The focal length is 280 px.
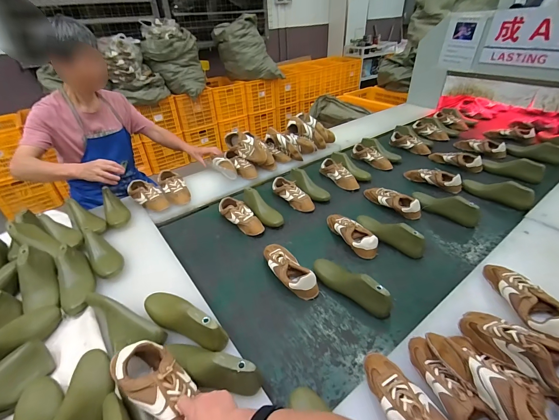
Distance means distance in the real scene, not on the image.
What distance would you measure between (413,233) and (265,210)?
0.51 meters

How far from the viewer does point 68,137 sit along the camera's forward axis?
1153 mm

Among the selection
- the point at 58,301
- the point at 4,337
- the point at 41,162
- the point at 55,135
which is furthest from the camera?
the point at 55,135

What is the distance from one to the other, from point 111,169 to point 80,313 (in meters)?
0.50

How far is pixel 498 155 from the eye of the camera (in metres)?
1.39

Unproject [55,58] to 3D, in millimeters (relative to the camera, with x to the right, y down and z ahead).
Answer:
(-795, -537, 994)

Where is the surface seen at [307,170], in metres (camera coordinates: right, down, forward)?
(0.146, -0.203, 1.444)

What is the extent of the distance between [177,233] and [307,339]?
0.61 metres

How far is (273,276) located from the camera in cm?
84.3

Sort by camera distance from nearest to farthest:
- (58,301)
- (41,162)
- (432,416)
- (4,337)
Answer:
(432,416) → (4,337) → (58,301) → (41,162)

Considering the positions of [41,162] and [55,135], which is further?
[55,135]

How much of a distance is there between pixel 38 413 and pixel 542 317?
102.1cm

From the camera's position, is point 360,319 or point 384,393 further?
point 360,319

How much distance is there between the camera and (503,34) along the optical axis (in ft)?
5.20

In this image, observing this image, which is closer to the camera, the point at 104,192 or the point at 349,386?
the point at 349,386

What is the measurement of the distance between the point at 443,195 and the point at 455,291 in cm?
56.7

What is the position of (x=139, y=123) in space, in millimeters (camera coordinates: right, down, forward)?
(-685, -421, 1373)

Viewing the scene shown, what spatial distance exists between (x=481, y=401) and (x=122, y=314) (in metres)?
0.72

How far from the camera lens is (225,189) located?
4.002 ft

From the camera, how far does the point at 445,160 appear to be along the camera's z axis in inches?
54.95

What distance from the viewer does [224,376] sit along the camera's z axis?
1.783 ft

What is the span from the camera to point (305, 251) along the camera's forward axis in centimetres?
93.4

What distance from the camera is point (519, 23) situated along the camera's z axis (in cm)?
150.3
